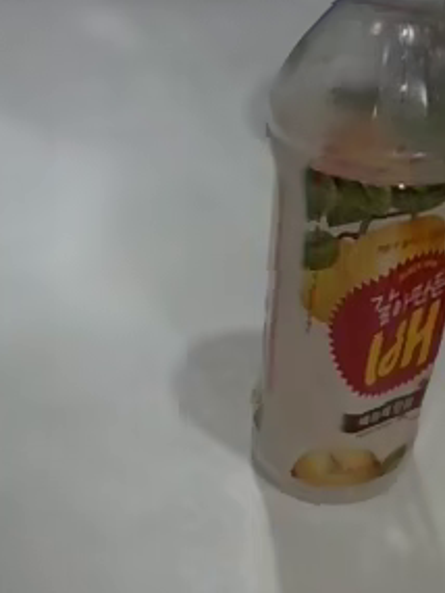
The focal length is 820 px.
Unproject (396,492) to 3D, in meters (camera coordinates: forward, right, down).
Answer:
(0.320, 0.070, 0.079)

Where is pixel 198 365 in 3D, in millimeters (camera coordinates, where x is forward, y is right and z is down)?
(378, -11, 32)

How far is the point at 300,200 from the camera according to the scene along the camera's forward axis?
0.243m

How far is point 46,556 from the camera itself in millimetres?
293

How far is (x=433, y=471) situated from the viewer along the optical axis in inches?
12.94

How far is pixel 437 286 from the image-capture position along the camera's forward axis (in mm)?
261

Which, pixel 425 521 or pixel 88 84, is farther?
pixel 88 84

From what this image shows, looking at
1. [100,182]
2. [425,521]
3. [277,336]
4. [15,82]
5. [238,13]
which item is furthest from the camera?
[238,13]

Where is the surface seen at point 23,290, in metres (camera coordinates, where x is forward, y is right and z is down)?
(0.421, -0.099, -0.002)

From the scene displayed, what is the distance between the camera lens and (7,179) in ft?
1.661

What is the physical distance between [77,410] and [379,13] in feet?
0.680

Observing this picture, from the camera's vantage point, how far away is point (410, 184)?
0.228 metres

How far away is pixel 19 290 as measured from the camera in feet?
1.379

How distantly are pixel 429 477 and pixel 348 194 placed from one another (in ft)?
0.484

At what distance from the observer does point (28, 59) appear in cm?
64.5

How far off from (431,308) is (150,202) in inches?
10.08

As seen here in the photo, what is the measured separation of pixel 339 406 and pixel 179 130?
32.7 cm

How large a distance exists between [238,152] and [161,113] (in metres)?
0.074

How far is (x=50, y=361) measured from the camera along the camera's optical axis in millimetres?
379

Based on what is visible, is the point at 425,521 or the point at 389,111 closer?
the point at 389,111

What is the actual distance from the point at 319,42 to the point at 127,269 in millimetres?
225

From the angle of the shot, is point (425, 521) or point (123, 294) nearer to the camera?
point (425, 521)

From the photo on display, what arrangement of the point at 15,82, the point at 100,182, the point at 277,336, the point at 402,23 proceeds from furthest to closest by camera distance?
the point at 15,82
the point at 100,182
the point at 277,336
the point at 402,23
